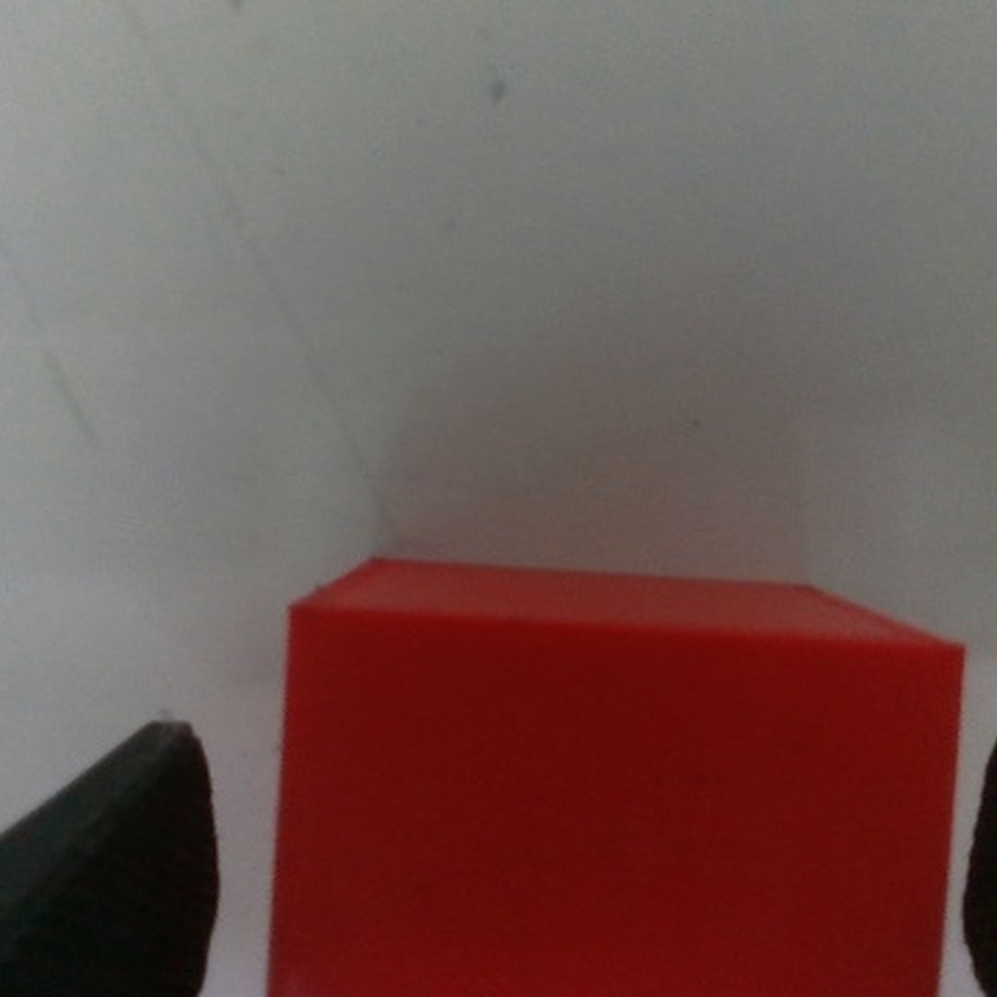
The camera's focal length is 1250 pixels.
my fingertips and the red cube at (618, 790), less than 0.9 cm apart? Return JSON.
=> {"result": false}
